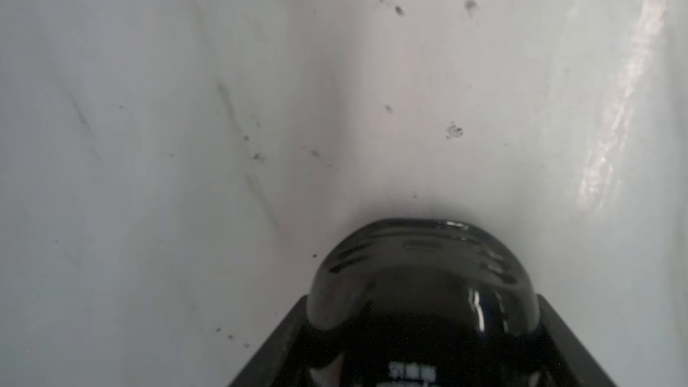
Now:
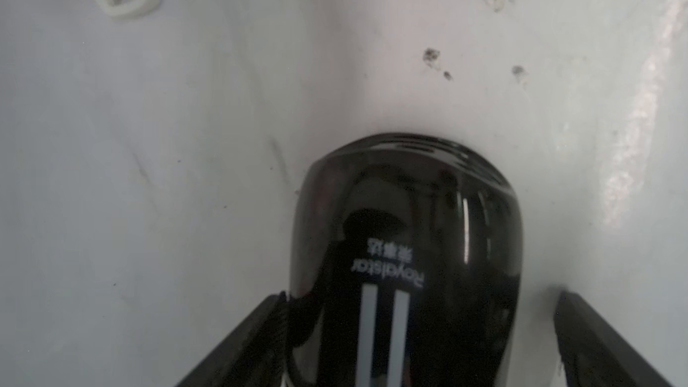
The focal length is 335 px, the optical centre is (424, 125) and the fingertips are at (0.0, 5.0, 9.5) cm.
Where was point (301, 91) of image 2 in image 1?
[249, 29]
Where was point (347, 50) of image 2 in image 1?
out of view
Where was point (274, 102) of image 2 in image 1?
[220, 41]
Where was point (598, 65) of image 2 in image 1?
out of view
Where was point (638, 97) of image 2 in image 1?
[591, 33]
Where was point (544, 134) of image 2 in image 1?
[496, 72]
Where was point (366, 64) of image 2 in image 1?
out of view
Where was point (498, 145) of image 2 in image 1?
[450, 85]
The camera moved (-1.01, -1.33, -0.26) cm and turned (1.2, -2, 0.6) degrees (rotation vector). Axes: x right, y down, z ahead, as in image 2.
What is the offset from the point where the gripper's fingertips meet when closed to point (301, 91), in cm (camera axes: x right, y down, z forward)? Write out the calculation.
In image 1: (249, 29)
Lens distortion: small
With the camera's turn undone = (249, 29) rotated by (-1.2, 2, -0.6) degrees = (264, 40)
Parallax in y = 40 − 91 = -51 px
Pixels from centre = 40 − 125 = -85 px
Depth = (focal length × move down − pixels from centre × move ahead) ÷ parallax = (335 × (-1.33) − (-85) × (-0.26)) ÷ (-51) = (-445.55 − 22.1) ÷ (-51) = -467.65 ÷ (-51) = 9.2 cm
Right of the camera = (x − centre x) × depth ÷ focal length = (301 − 424) × 9.2 ÷ 335 = -3.4 cm
Down from the camera = (y − centre y) × depth ÷ focal length = (91 − 125) × 9.2 ÷ 335 = -0.9 cm
Offset = (right, down, depth) − fingertips = (-3.4, -0.9, 9.2) − (0.0, 5.0, 9.5) = (-3.4, -5.9, -0.3) cm
If I closed now, would that point be between the fingertips? no
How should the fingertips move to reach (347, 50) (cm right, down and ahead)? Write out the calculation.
In image 1: out of view, so can't triangulate
Estimated depth ≈ 9.3 cm
Right of the camera = (x − centre x) × depth ÷ focal length = (347 − 424) × 9.3 ÷ 335 = -2.1 cm
Down from the camera = (y − centre y) × depth ÷ focal length = (50 − 125) × 9.3 ÷ 335 = -2.1 cm
Offset = (right, down, depth) − fingertips = (-2.1, -2.1, 9.3) − (0.0, 5.0, 9.5) = (-2.1, -7.1, -0.2) cm
If I closed now, would that point be between the fingertips? no
